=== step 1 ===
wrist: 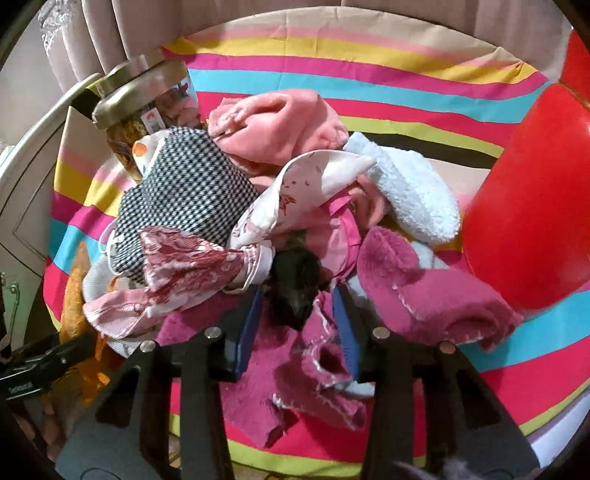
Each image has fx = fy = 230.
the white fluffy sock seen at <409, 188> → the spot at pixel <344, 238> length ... 53 millimetres
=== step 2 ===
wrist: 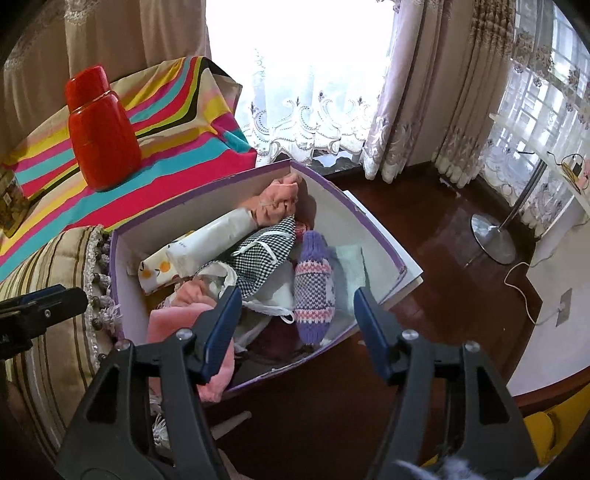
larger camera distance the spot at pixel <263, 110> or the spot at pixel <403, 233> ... the spot at pixel <403, 233>
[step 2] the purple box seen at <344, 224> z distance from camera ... 308 millimetres
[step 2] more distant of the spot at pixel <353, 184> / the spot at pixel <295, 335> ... the spot at pixel <353, 184>
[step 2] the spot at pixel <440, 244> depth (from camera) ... 1131 millimetres
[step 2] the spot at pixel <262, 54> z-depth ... 638 millimetres
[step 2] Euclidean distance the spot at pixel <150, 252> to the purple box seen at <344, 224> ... 293 millimetres
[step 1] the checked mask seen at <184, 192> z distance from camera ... 134 millimetres
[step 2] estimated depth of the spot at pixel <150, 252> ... 296 millimetres
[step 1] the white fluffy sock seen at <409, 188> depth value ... 128 millimetres
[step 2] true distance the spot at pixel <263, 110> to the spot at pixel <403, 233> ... 931 millimetres
